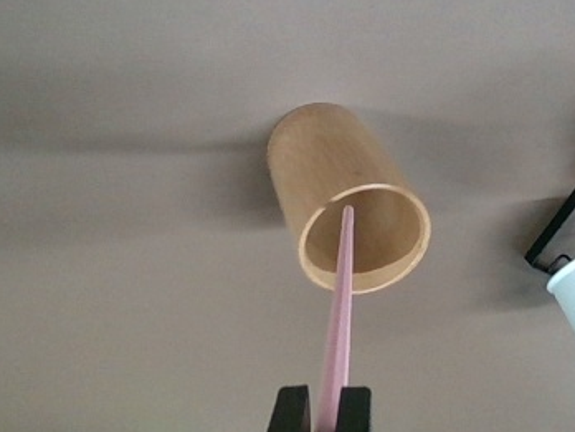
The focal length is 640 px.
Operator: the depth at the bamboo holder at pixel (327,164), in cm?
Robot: about 39.2 cm
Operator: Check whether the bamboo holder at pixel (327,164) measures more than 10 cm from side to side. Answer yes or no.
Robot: no
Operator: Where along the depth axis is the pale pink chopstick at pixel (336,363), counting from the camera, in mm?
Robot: about 172 mm
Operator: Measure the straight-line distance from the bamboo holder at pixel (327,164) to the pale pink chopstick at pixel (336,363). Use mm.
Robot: about 229 mm
